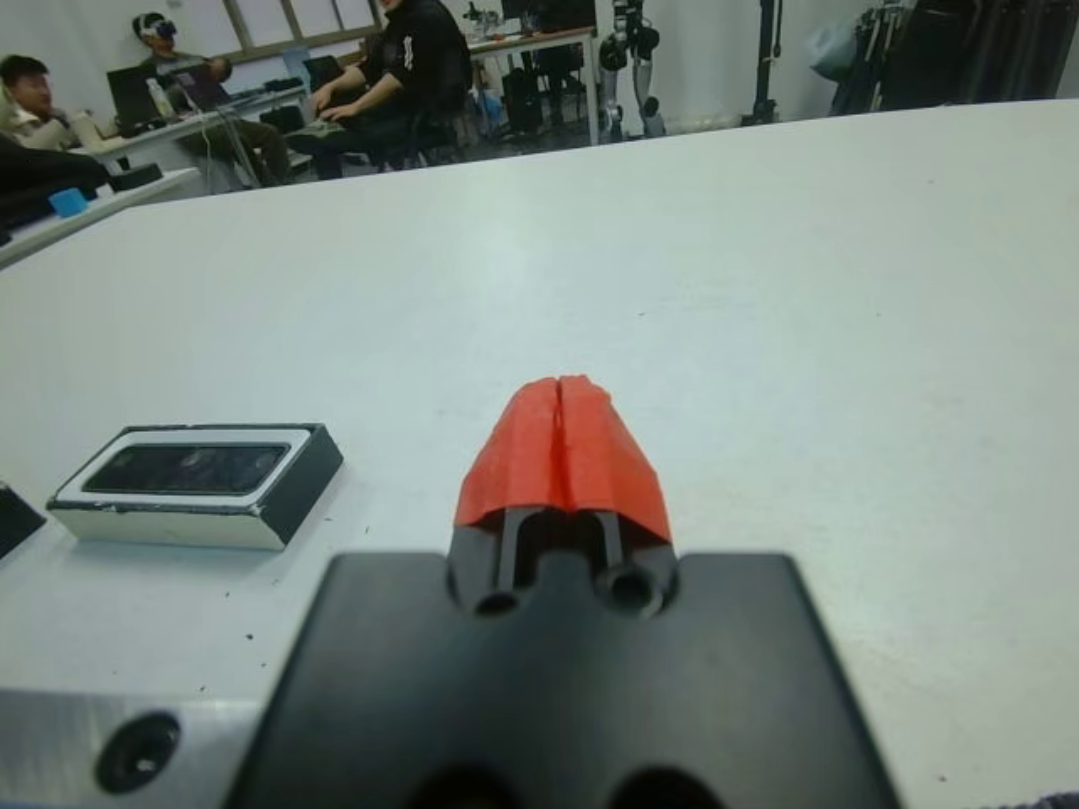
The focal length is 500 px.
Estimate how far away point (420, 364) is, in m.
0.273
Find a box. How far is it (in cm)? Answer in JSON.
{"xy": [171, 525], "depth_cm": 18.4}
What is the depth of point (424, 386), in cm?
25.6
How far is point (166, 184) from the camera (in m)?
0.997
